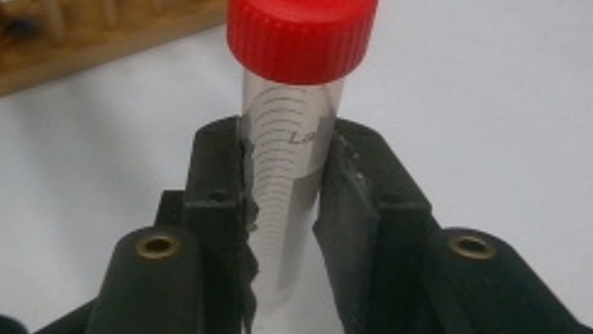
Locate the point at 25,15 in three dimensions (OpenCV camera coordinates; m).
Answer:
(-0.162, -0.090, 0.295)

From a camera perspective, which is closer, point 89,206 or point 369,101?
point 89,206

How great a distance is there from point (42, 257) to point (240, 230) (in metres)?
0.178

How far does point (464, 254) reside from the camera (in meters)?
0.074

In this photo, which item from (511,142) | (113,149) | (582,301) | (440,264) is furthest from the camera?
(511,142)

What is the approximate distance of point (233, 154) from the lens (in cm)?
8.9

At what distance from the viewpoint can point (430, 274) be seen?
7.5 cm

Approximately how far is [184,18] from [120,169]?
10.7cm

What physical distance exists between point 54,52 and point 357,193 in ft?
0.834

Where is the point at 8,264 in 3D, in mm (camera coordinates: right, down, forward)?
(-124, 43, 218)

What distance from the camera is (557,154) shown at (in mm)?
284

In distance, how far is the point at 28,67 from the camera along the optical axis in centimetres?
27.1

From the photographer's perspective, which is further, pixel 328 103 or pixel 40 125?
pixel 40 125

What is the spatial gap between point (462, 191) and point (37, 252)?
19.7cm

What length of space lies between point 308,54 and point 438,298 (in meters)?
0.035

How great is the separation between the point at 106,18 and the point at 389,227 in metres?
0.261

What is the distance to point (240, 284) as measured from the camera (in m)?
0.080

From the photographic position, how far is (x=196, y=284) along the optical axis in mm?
65

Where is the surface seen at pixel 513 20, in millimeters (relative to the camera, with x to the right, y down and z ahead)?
(137, -94, 351)

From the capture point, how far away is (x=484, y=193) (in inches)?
10.43

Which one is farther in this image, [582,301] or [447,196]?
[447,196]

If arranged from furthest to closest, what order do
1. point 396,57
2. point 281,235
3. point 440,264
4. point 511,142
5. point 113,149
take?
point 396,57 > point 511,142 > point 113,149 > point 281,235 > point 440,264

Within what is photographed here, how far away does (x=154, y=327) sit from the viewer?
0.057 metres
